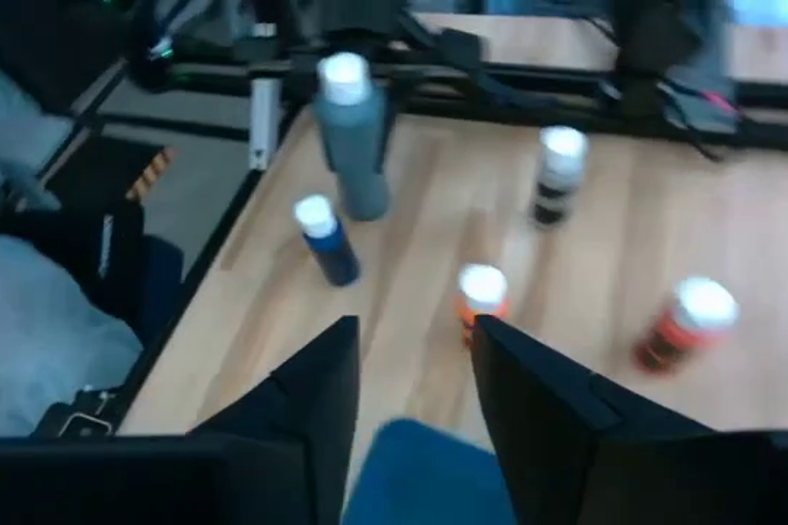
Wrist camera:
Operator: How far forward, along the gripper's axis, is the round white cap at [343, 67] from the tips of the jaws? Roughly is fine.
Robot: 0.27 m
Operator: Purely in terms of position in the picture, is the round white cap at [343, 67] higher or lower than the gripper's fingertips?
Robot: higher
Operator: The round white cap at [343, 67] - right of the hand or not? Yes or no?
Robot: no
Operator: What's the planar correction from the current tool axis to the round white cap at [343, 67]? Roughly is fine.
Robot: 0.04 m to the left and 0.06 m up
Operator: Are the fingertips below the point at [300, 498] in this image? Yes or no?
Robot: no
